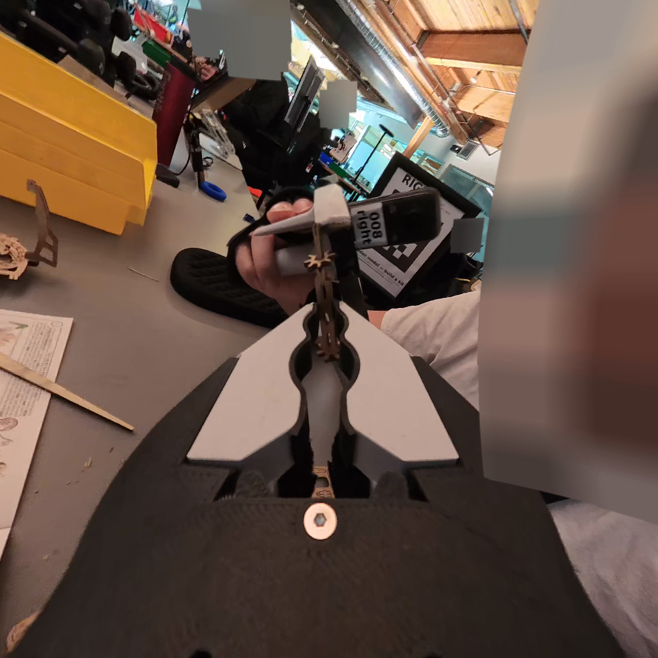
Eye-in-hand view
viewer distance to the surface at (297, 118): 1571 mm
viewer distance to the surface at (460, 310): 408 mm
viewer distance to the surface at (153, 206): 450 mm
